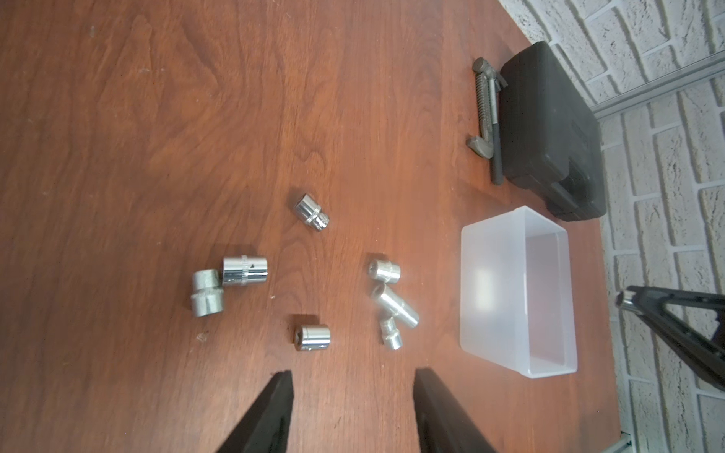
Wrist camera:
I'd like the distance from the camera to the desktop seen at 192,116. 15.8cm
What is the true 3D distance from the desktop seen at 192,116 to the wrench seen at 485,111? 35.4cm
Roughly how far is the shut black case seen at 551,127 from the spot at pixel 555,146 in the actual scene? 2.5cm
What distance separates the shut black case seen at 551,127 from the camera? 34.0cm
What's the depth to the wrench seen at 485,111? 36.3cm
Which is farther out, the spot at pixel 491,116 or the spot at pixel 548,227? the spot at pixel 491,116
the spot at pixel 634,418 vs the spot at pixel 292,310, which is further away the spot at pixel 634,418
